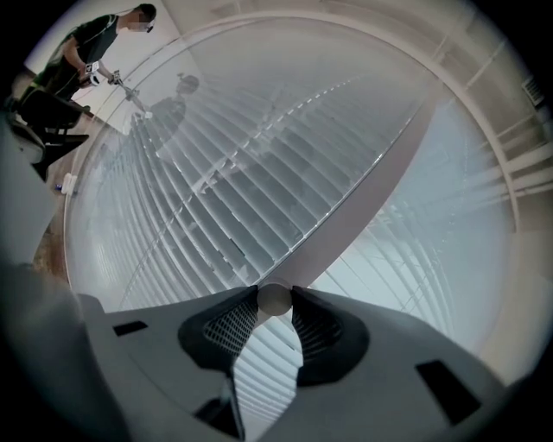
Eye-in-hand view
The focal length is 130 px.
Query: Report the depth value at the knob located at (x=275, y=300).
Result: Around 4.2 inches.
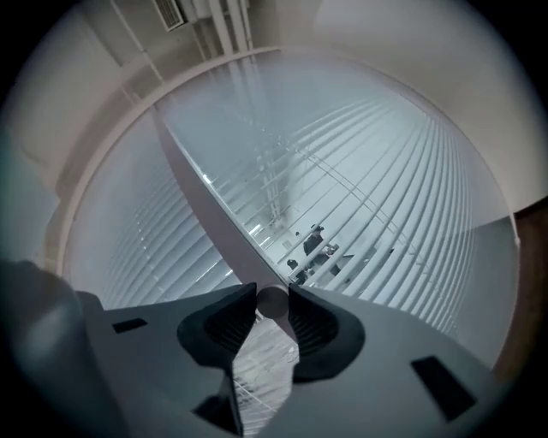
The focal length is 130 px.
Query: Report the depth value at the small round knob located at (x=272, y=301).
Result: Around 4.2 inches.
